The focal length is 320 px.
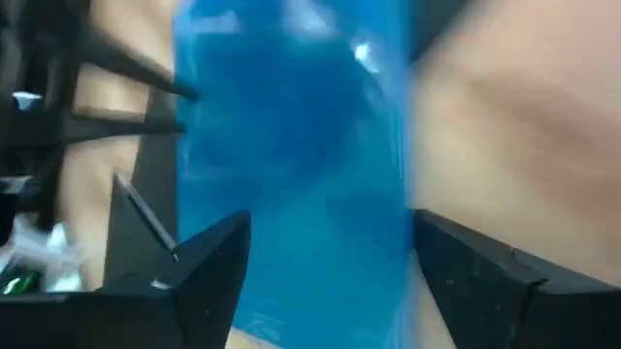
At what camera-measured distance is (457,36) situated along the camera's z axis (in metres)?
0.095

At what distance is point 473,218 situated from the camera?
9.6cm

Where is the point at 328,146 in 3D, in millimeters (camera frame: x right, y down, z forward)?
(7, -12, 128)

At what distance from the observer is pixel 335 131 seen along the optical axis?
125mm

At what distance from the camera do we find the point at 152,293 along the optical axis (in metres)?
0.055

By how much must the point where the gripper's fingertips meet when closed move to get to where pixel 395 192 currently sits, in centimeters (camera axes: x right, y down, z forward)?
(2.0, -1.2, 0.2)

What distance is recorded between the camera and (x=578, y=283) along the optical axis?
0.196 ft

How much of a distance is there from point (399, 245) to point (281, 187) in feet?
0.193

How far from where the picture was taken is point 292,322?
0.480ft

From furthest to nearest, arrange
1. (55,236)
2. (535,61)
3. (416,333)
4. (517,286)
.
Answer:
(55,236) → (416,333) → (535,61) → (517,286)

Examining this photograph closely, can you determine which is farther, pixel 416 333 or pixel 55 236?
pixel 55 236

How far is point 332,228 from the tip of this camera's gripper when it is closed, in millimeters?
21

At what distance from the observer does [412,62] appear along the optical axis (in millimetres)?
105

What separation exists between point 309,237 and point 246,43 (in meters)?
0.097

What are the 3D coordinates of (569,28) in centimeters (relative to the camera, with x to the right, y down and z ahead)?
(6.5, -3.7, 7.8)

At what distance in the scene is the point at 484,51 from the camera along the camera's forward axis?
9.1cm

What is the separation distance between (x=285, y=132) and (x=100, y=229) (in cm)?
28.0

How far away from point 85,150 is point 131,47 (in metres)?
0.152

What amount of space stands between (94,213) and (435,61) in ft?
1.174

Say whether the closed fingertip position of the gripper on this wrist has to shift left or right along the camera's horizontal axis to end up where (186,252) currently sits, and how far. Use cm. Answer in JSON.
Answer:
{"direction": "left", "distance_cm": 3.9}

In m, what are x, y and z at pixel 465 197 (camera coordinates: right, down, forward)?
(0.048, 0.007, 0.097)

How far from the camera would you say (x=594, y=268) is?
0.257 feet

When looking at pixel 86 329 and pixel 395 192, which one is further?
pixel 395 192

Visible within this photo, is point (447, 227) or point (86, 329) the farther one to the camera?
point (447, 227)

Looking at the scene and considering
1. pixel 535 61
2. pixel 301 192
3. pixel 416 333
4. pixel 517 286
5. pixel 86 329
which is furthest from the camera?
pixel 301 192

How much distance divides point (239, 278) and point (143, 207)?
0.192 m

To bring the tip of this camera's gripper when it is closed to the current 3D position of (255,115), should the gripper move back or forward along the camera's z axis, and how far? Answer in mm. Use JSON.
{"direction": "forward", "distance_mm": 44}
